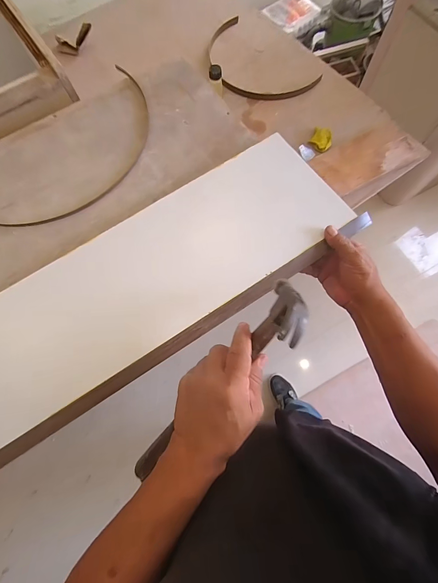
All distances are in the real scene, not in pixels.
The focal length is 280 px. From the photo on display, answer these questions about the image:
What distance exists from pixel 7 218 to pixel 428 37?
5.116 feet

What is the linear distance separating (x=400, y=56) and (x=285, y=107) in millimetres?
790

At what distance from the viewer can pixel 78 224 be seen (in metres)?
0.490

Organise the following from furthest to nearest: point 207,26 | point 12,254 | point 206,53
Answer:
point 207,26 → point 206,53 → point 12,254

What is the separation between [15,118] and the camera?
633 millimetres

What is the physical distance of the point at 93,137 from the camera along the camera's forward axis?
53.6 cm

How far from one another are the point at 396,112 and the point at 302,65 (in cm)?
71.5

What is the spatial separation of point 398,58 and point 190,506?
5.674 ft

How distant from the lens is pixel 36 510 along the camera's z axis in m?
1.244

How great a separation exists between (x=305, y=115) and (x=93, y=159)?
667mm

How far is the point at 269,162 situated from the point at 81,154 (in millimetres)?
351

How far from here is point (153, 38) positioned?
39.12 inches

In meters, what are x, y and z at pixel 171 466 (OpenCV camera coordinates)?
(-0.051, 0.187, 0.296)

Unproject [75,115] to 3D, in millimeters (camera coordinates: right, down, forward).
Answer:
(-289, -356, 560)

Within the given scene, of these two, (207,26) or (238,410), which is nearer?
(238,410)

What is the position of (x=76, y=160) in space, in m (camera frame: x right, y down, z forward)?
(-0.266, -0.245, 0.519)

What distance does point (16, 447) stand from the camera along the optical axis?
367mm

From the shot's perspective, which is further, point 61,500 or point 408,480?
point 61,500

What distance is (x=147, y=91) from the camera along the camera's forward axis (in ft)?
1.848

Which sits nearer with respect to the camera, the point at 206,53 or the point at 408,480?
the point at 408,480

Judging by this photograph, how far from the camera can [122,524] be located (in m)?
0.291

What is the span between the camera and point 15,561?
120.1 cm

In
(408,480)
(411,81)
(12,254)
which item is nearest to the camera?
(408,480)
